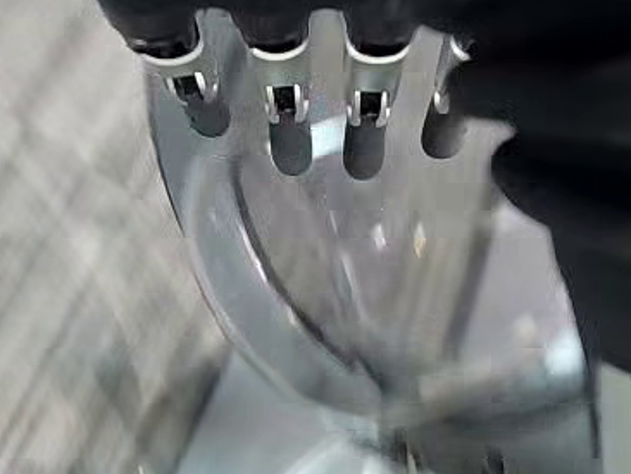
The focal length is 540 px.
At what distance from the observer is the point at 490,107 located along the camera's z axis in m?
0.069

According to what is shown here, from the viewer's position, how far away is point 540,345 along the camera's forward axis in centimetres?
31.5

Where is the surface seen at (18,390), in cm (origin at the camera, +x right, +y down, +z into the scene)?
(-29.9, 15.5, 55.9)

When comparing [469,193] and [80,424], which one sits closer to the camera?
[469,193]

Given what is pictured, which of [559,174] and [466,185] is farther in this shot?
[466,185]

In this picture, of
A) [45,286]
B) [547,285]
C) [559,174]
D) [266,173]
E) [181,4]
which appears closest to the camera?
[559,174]

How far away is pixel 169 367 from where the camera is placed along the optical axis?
26.33 inches

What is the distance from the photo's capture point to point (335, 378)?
41.0cm

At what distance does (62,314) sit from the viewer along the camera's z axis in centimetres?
59.1

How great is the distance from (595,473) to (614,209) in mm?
362

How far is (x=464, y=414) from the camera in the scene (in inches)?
14.58

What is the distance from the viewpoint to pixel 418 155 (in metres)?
0.304

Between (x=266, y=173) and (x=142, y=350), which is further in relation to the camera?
(x=142, y=350)

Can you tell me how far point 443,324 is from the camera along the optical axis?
34.9cm

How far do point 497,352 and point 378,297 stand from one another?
8.5 cm

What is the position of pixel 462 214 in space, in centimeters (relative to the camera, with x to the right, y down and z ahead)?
(8.5, -1.3, 30.7)

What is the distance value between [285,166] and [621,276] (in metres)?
0.140

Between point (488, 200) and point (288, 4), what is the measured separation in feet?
0.757

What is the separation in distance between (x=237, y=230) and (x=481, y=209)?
18.8 cm

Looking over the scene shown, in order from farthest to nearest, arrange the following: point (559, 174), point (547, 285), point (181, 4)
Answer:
point (547, 285) > point (181, 4) > point (559, 174)

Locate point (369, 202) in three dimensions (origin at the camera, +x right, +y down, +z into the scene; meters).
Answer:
(0.035, -0.022, 0.339)

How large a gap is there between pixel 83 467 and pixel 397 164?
507mm

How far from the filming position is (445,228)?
1.040ft
